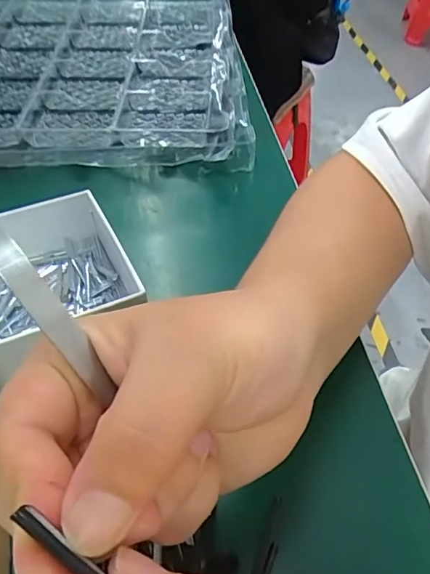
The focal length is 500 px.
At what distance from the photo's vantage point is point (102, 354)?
0.471ft

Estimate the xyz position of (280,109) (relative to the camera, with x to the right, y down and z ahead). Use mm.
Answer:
(142, -381, 1110)

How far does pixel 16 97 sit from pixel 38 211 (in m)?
0.184

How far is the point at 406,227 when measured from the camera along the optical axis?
283 millimetres

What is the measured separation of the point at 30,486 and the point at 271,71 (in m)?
1.042

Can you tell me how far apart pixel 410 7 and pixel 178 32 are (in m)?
2.279

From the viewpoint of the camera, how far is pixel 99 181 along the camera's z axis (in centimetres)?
41.5

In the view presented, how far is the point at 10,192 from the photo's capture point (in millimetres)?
417

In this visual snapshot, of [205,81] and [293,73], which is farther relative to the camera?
[293,73]

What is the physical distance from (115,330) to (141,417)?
1.72 inches

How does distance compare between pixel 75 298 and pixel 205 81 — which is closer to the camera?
pixel 75 298

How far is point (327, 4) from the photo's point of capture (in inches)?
41.76

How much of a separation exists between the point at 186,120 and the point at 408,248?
0.709 ft

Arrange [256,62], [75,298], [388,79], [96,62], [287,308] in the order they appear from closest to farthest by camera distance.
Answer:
[287,308] < [75,298] < [96,62] < [256,62] < [388,79]

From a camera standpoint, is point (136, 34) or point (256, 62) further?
point (256, 62)

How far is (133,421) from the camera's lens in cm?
10.8

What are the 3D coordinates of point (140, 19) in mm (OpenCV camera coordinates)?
(-74, -266, 530)

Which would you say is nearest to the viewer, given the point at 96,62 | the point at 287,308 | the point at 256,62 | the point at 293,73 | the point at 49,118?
the point at 287,308

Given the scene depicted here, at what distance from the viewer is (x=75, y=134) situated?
15.90 inches

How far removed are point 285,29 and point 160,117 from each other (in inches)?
28.36

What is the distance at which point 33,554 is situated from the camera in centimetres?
9.7

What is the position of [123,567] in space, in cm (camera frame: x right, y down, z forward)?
(-2.0, 6.2, 10.6)

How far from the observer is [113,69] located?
1.585 ft
